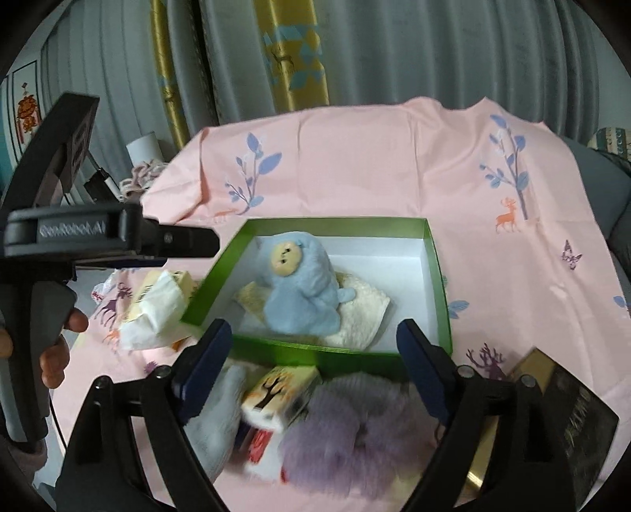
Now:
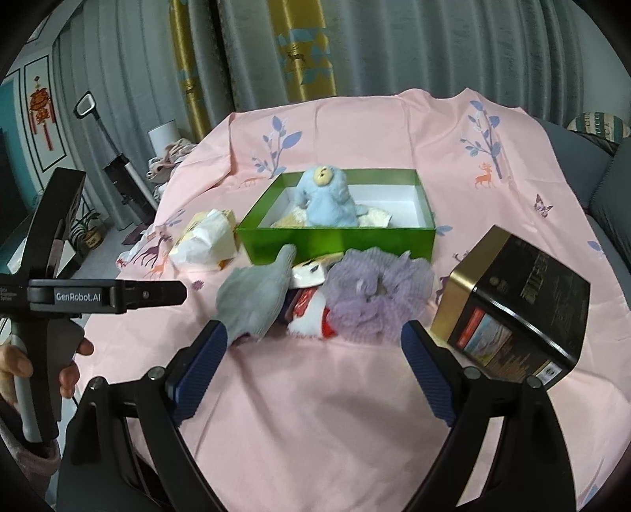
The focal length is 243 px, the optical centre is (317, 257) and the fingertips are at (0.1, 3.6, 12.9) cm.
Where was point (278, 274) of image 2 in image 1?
[223, 414]
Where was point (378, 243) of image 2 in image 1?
[363, 368]
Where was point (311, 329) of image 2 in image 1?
[270, 477]
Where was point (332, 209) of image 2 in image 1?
[301, 311]
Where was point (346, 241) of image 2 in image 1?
[320, 359]
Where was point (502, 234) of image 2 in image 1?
[543, 363]
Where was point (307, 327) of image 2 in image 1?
[264, 474]
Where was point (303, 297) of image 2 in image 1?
[258, 439]
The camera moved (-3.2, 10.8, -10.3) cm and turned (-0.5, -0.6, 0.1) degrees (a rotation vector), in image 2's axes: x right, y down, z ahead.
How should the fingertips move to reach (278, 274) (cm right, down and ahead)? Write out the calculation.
In image 1: (223, 414)
Lens distortion: too large to triangulate
Depth by eye ≈ 26.0 cm
Right of the camera = (x - centre x) * depth / focal length = (278 - 317) * 26.0 / 243 = -4.2 cm
Down from the camera = (y - centre y) * depth / focal length = (274 - 257) * 26.0 / 243 = 1.8 cm
Offset = (right, down, depth) - fingertips = (-4.2, 1.8, 26.0) - (0.1, 3.6, 12.9) = (-4.3, -1.8, 13.1) cm
Between the fingers? no
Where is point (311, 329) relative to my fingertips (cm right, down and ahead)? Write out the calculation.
In image 1: (270, 477)
Lens distortion: too large to triangulate
Depth by eye ≈ 24.0 cm
Right of the camera ≈ -0.5 cm
Down from the camera ≈ 7.3 cm
Offset = (right, down, depth) - fingertips = (-0.5, 7.3, 24.0) - (0.1, 3.6, 12.9) = (-0.6, 3.7, 11.1) cm
Between the fingers? no
